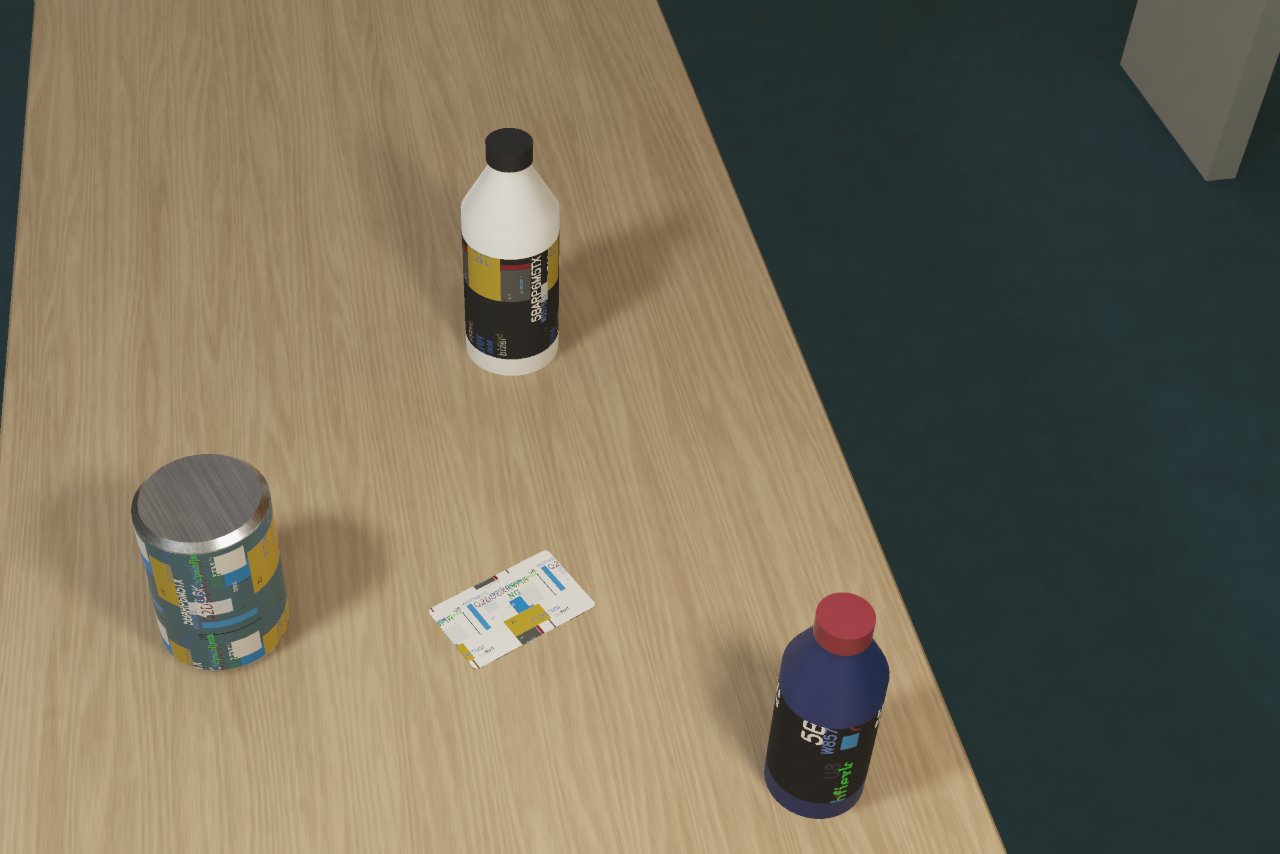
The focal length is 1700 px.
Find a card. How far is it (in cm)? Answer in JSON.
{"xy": [511, 609], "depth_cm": 101.3}
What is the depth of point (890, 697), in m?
0.98
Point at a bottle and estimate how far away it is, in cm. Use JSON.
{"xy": [827, 710], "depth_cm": 85.2}
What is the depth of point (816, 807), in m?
0.91
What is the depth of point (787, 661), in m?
0.87
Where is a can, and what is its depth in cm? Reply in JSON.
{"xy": [212, 560], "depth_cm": 90.4}
